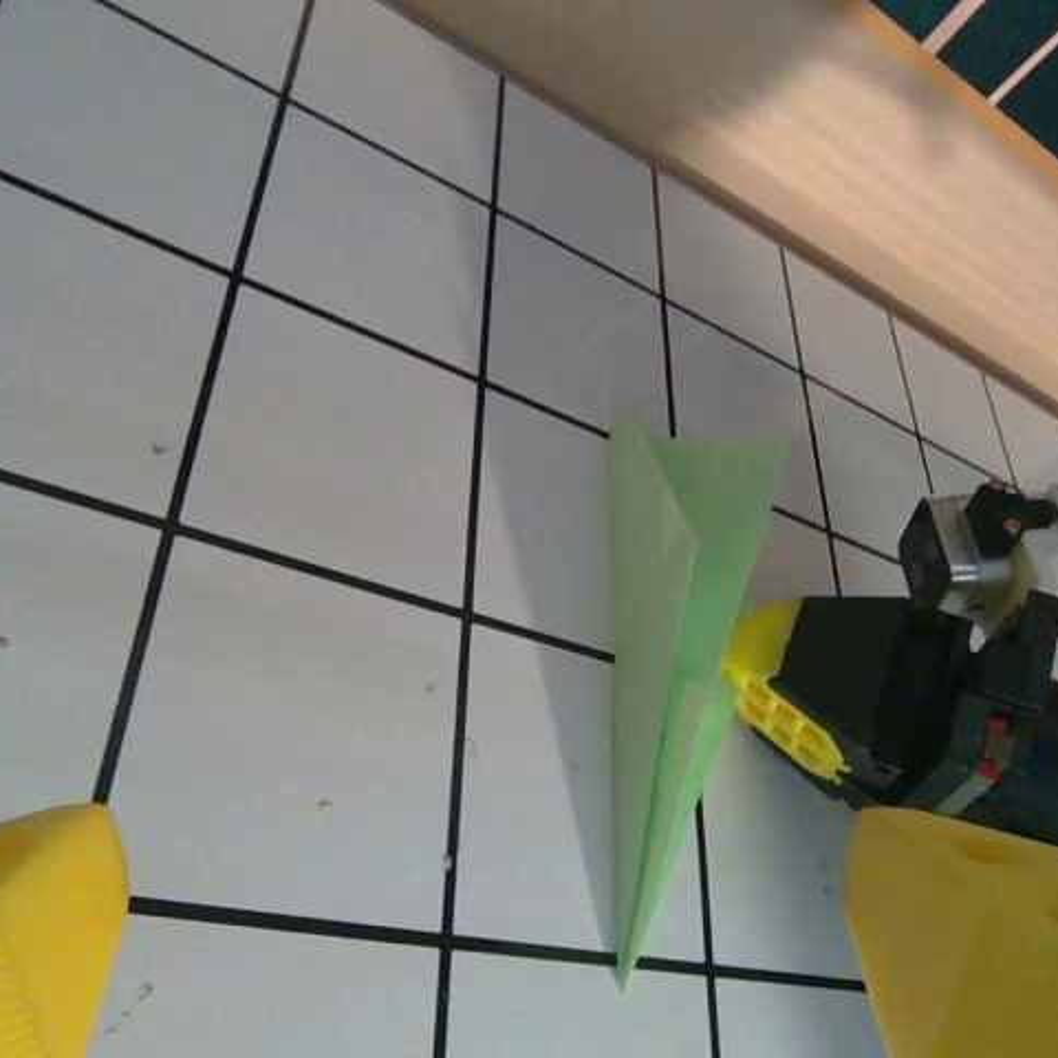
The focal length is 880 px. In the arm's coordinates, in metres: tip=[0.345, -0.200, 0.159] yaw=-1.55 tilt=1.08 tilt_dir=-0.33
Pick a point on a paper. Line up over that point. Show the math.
Paper: pixel (666, 505)
Spot straight below the gripper: (136, 943)
Offset right in the image ≈ 0.149 m
Offset up in the image ≈ 0.147 m
Image right, in the arm's axes = (cos(yaw), sin(yaw)) = (cos(-1.55), sin(-1.55)) = (0.021, -1.000)
Image up, in the arm's axes = (-sin(yaw), cos(yaw)) = (1.000, 0.021)
Move = offset right * image right + offset up * image up = 0.149 * (0.021, -1.000) + 0.147 * (1.000, 0.021) = (0.150, -0.146) m
New position = tip + move = (0.345, -0.200) + (0.150, -0.146) = (0.495, -0.346) m
Length of the move = sqrt(0.150^2 + (-0.146)^2) = 0.209 m
Lined up already (within 0.02 m)? 0.209 >= 0.02, so no
